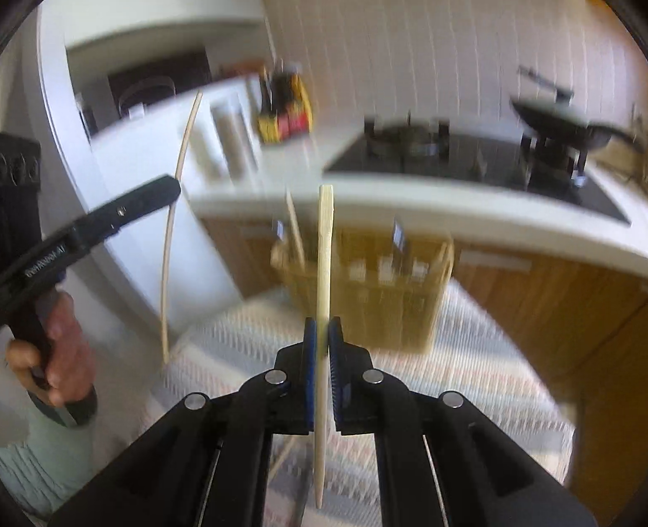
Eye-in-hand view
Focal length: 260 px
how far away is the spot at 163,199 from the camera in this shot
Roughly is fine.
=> The spot at 163,199 sits about 0.13m away.
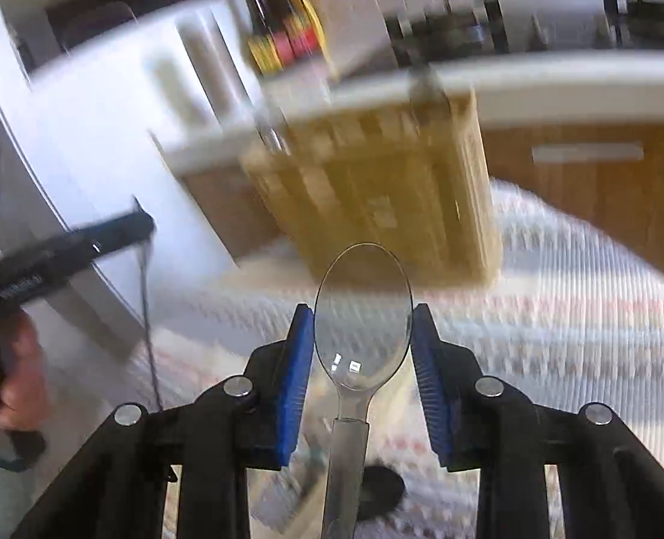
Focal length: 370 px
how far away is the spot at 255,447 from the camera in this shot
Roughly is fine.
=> The spot at 255,447 sits about 0.07m away.
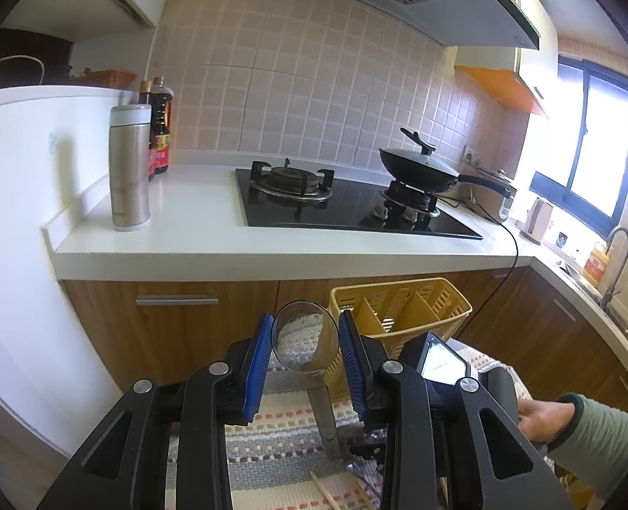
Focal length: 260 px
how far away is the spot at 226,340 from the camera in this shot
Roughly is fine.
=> The spot at 226,340 sits about 0.46m away.
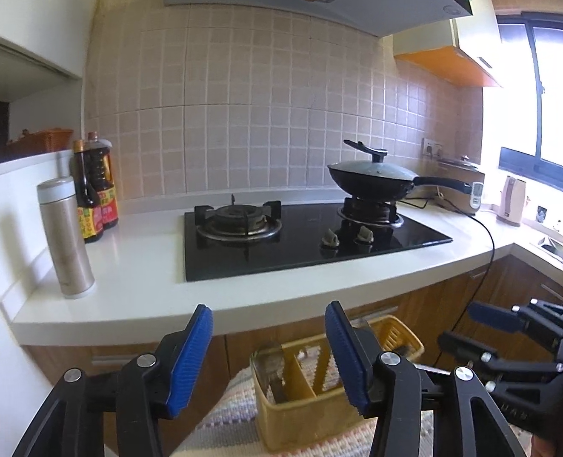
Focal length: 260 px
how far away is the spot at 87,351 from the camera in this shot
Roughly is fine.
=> The spot at 87,351 sits about 0.31m away.
